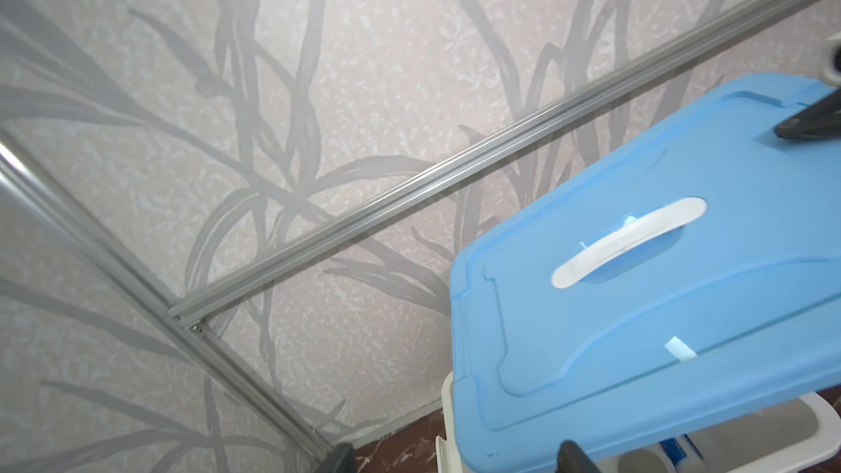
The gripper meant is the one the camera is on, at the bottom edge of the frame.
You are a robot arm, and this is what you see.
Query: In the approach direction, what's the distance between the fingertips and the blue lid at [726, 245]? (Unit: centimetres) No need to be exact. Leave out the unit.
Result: 13
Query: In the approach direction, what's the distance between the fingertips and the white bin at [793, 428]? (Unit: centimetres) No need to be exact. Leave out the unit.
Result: 13
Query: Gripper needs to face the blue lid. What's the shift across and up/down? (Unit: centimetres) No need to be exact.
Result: 18 to the right / 1 up
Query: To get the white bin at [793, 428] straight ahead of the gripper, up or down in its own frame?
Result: down
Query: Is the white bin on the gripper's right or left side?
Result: right
